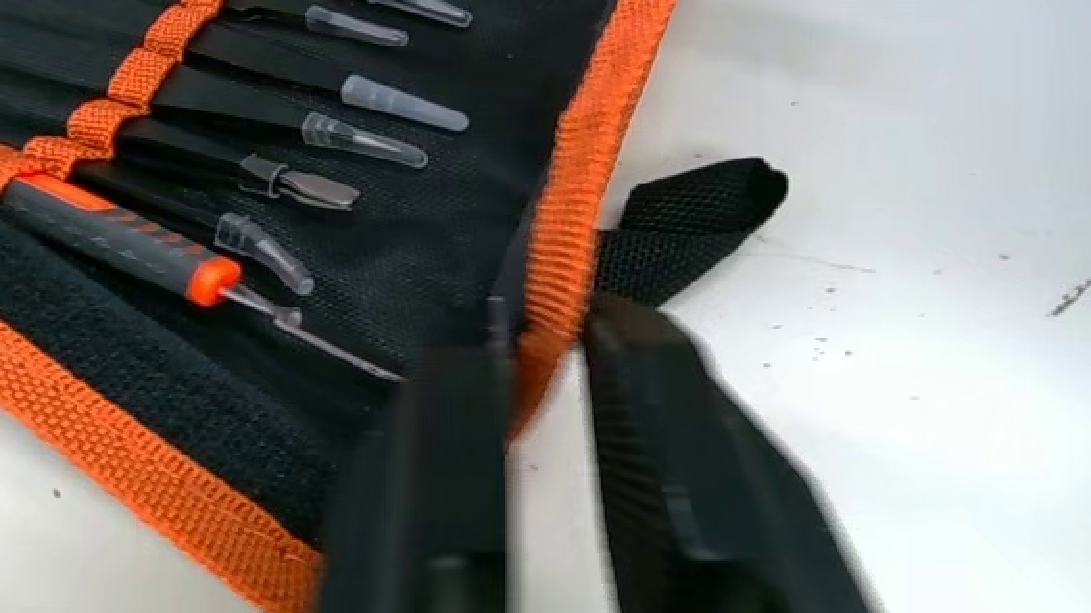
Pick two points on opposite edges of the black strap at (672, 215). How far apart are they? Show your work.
Physical size ≈ 1.9 cm
Opposite edges: (648, 183), (712, 266)
Apparent size = √((712 - 648)² + (266 - 183)²) = 105 px
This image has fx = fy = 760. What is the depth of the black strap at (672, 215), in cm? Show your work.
Depth = focal length · physical size / apparent size = 760 · 1.9 / 105 = 13.8 cm
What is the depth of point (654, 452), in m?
0.067
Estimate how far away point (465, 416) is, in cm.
7.1
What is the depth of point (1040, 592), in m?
0.117
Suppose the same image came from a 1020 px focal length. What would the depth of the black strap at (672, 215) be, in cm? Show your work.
Depth = focal length · physical size / apparent size = 1020 · 1.9 / 105 = 18.5 cm
